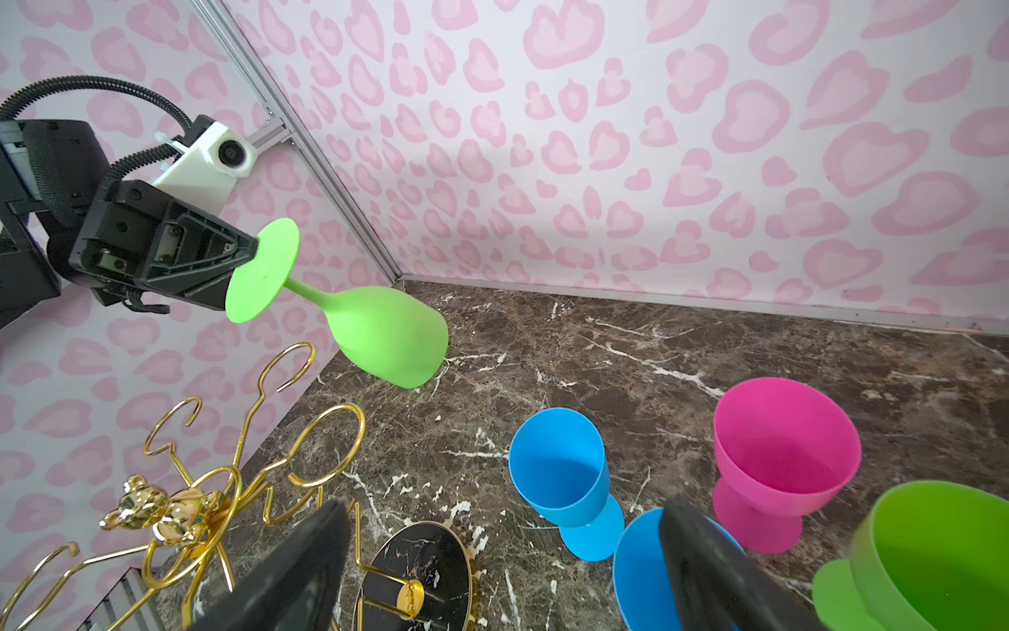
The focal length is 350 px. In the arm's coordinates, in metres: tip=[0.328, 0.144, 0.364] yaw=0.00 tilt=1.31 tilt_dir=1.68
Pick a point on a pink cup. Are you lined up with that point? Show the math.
Pink cup: at (786, 435)
Going straight down, the gripper lands: below the picture
Offset right in the picture ≈ 0.164 m
Offset up in the picture ≈ 0.116 m
Picture right, in the arm's axes = (cos(yaw), sin(yaw)) = (cos(0.00), sin(0.00)) = (1.000, 0.000)
Picture up, in the arm's axes = (-sin(yaw), cos(yaw)) = (0.000, 1.000)
Move = offset right × picture right + offset up × picture up = 0.164 × (1.000, 0.000) + 0.116 × (0.000, 1.000) = (0.164, 0.116) m
Goal = tip + move = (0.328, 0.144) + (0.164, 0.116) = (0.492, 0.260) m
Distance to move = √(0.164² + 0.116²) = 0.201 m
Lined up (within 0.02 m)? 0.201 ≥ 0.02, so no
